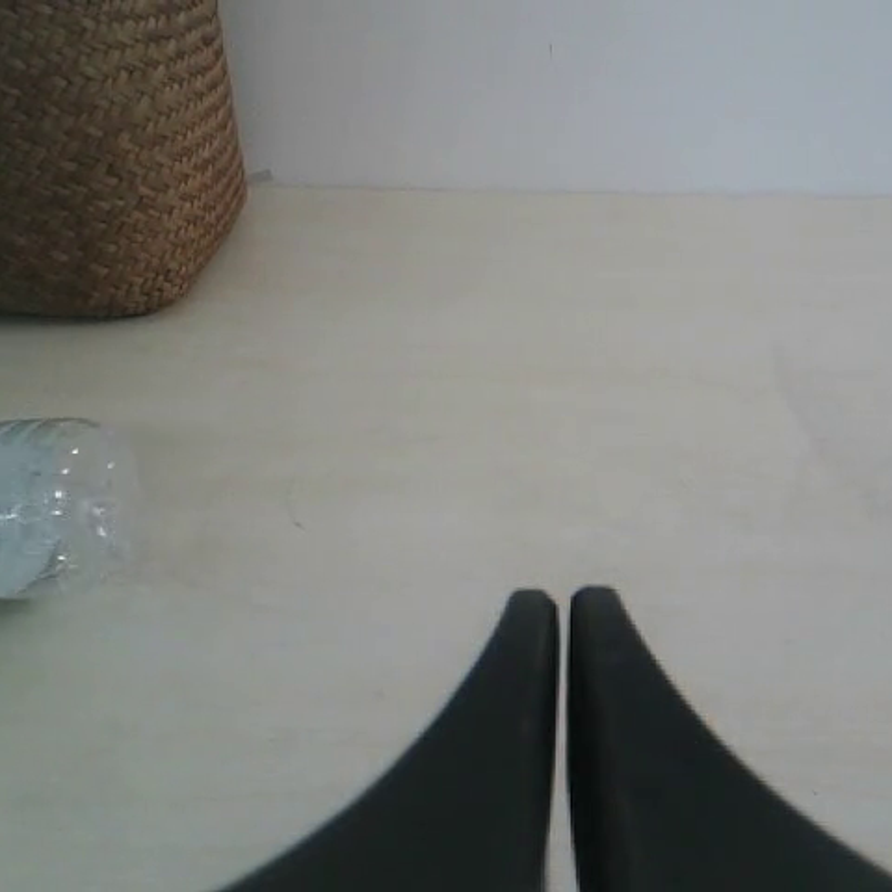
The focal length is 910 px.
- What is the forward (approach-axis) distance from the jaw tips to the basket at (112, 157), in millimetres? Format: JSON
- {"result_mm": 371}
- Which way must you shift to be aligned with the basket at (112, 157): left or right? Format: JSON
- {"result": "left"}
